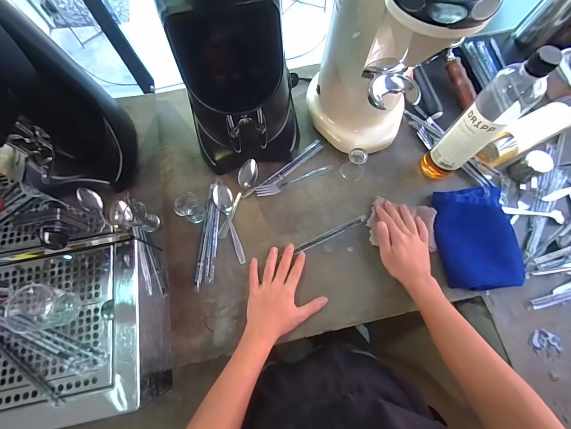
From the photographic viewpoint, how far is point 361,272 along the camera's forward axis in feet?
1.734

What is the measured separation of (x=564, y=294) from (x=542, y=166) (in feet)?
0.783

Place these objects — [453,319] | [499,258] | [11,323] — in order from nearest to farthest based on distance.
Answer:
[11,323]
[453,319]
[499,258]

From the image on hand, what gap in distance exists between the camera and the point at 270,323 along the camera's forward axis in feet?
1.502

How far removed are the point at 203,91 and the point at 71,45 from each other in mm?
1178

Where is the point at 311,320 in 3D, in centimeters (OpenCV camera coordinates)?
(4.7, 19.3, 50.5)

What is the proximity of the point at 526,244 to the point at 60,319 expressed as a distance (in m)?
0.774

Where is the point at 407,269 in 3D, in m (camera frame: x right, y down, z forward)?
(0.211, 0.095, 0.483)

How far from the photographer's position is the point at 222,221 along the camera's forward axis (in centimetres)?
55.9

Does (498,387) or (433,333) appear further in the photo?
(433,333)

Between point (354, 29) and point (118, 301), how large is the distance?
500mm

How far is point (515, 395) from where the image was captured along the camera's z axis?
12.93 inches

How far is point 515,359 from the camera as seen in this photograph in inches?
18.65

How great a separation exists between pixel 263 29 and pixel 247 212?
0.327 m

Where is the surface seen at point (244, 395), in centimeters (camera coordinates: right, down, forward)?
(-5.6, 24.7, 38.0)

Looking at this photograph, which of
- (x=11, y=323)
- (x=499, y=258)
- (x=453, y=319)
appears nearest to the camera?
(x=11, y=323)

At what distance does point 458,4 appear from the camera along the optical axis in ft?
0.887

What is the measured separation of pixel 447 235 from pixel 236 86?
0.452 m

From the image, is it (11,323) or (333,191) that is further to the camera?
(333,191)

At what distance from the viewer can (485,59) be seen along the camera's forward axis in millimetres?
646

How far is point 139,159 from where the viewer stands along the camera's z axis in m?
0.592

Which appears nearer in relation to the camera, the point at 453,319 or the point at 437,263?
the point at 453,319

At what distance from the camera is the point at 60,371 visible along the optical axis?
1.096ft
